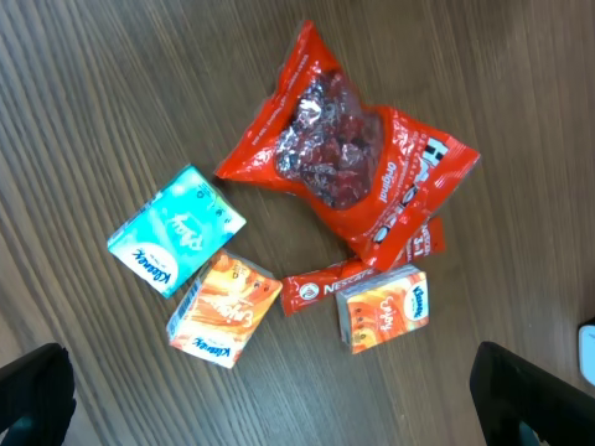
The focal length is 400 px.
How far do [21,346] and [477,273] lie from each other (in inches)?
15.03

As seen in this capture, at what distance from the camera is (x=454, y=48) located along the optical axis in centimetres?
32.3

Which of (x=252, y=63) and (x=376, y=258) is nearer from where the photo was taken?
(x=252, y=63)

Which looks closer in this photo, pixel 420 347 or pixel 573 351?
pixel 420 347

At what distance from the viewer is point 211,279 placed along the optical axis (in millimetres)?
268

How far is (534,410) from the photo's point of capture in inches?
2.98

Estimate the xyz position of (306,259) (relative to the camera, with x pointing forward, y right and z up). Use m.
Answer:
(0.320, 0.007, -0.029)

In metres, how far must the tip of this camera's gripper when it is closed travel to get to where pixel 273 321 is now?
0.232

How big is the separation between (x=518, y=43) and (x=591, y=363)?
362 mm

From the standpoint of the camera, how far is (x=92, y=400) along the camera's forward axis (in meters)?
0.284

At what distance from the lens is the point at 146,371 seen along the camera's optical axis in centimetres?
29.4

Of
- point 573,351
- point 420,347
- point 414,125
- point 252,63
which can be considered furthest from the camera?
point 573,351

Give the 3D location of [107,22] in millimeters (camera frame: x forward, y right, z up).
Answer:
(232, -113, 119)

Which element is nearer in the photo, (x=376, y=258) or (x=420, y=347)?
(x=376, y=258)

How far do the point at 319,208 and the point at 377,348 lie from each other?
6.51 inches

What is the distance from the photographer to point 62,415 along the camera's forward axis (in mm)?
90

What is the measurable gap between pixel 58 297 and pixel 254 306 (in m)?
0.132

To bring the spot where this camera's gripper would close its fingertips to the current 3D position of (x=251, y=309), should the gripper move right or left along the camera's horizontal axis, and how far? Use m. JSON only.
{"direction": "left", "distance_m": 0.026}

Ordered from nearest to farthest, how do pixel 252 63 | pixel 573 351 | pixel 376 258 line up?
pixel 252 63
pixel 376 258
pixel 573 351

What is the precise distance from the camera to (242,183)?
0.286m

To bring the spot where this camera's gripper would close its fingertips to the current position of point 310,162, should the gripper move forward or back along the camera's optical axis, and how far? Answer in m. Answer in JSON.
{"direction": "forward", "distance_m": 0.165}

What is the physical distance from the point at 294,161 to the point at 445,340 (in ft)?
0.831

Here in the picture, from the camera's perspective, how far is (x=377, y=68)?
0.994 ft

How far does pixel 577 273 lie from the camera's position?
443mm

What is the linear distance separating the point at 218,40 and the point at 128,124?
0.262 feet

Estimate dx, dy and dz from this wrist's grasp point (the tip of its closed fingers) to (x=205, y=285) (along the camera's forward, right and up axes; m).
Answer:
(0.173, -0.055, -0.008)

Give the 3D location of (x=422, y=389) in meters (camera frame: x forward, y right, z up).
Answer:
(0.403, 0.122, -0.164)
